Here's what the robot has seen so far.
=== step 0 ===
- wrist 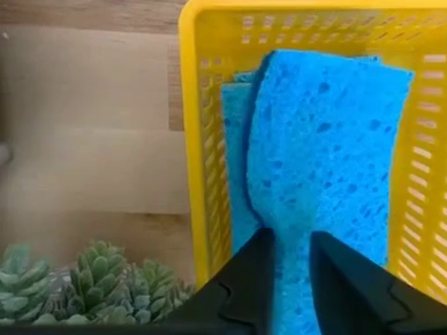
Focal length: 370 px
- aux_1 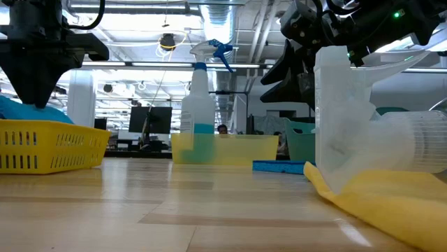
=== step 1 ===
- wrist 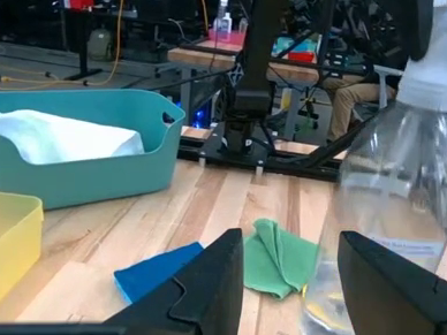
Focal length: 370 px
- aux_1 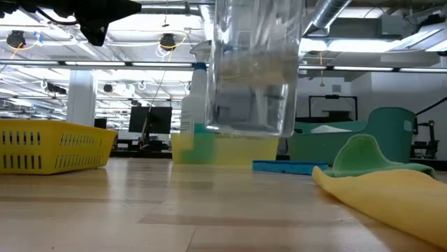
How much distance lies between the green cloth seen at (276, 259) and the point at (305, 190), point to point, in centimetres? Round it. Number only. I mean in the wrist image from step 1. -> 26
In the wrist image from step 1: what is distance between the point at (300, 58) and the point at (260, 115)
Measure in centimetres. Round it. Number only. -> 146
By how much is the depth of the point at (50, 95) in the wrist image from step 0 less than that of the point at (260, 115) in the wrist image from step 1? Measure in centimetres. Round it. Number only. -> 49
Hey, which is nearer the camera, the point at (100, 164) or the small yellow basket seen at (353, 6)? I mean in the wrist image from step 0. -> small yellow basket seen at (353, 6)
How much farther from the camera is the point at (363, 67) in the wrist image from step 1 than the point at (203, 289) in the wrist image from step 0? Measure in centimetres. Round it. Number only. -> 199
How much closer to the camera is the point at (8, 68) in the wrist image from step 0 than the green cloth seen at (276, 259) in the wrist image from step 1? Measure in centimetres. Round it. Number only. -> 28
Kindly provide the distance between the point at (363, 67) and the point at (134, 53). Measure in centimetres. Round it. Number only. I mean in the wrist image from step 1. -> 341
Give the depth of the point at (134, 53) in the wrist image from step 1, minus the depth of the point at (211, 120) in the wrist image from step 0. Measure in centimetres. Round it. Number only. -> 464
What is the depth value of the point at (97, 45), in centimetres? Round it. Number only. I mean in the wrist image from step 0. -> 17
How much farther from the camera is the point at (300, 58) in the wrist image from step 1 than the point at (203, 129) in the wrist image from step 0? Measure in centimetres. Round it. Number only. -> 187
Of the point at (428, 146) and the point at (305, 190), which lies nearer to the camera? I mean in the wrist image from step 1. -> point at (428, 146)
